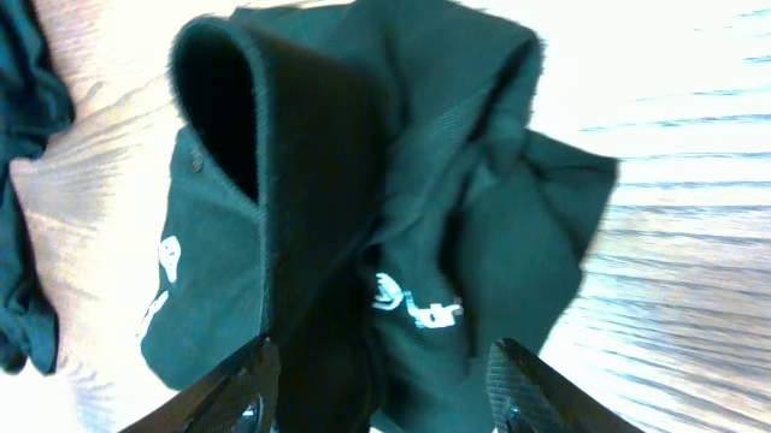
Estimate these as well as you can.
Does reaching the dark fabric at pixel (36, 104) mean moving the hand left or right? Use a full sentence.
Horizontally, the dark fabric at pixel (36, 104) is offset from the gripper to the left.
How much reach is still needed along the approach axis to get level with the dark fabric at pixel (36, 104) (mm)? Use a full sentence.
Looking down the gripper's axis, the fingertips are behind the dark fabric at pixel (36, 104) by 273 mm.
